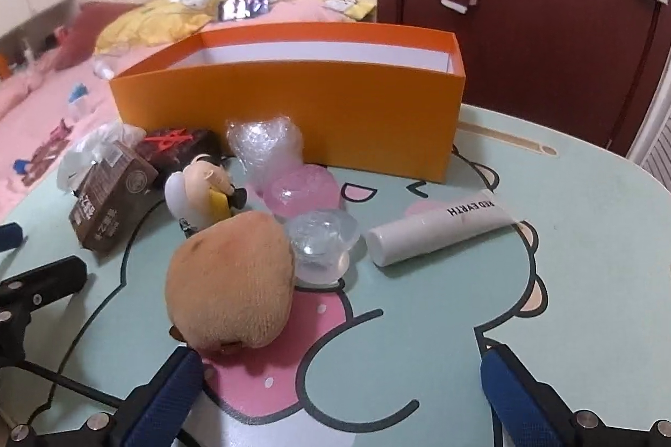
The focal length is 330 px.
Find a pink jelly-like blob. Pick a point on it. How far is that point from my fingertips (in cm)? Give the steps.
Where the fingertips would meet: pixel (344, 345), depth ≈ 12.9 cm
Pink jelly-like blob: pixel (310, 188), depth ≈ 16.2 cm
Forward = object depth - fingertip depth = 16.2 - 12.9 = 3.3 cm
Right of the fingertips ≈ -1.7 cm
Down from the fingertips ≈ -6.9 cm
Distance = √(forward² + right² + down²) = √(3.3² + (-1.7)² + (-6.9)²) = 7.8 cm
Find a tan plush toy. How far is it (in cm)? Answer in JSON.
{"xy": [229, 280], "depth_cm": 10.4}
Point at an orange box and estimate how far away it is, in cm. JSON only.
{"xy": [373, 95], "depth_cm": 15.3}
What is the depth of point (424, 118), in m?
0.16
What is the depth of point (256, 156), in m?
0.16
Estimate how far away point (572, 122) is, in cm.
70.7
